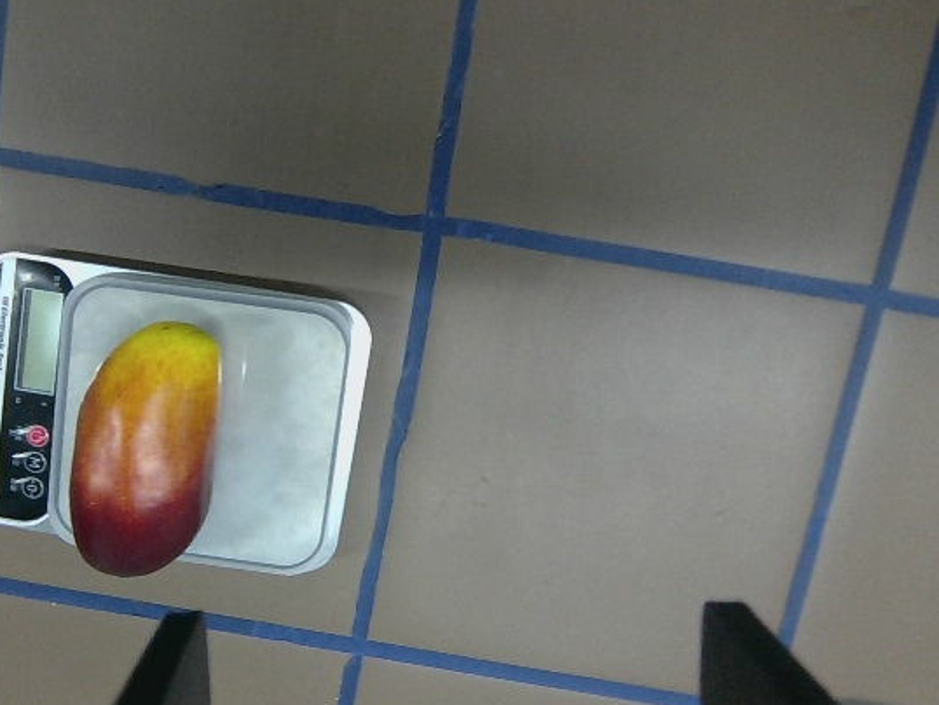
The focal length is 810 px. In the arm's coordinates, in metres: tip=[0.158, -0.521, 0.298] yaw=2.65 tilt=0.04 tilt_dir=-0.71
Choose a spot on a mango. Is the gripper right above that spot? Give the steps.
Mango: pixel (149, 405)
Going straight down, the gripper lands at: (430, 383)
Offset right in the image ~ -0.127 m
Offset up in the image ~ 0.007 m, after correcting for the viewing angle (in raw pixels, the point is below the landing spot)
Image right, in the arm's axes = (cos(yaw), sin(yaw)) = (cos(2.65), sin(2.65)) = (-0.882, 0.472)
Image up, in the arm's axes = (-sin(yaw), cos(yaw)) = (-0.472, -0.882)
Move = offset right * image right + offset up * image up = -0.127 * (-0.882, 0.472) + 0.007 * (-0.472, -0.882) = (0.109, -0.066) m
Target = tip + move = (0.158, -0.521) + (0.109, -0.066) = (0.267, -0.587) m
Distance to move = sqrt(0.109**2 + (-0.066)**2) = 0.127 m
Lined up (within 0.02 m)? 0.127 >= 0.02, so no
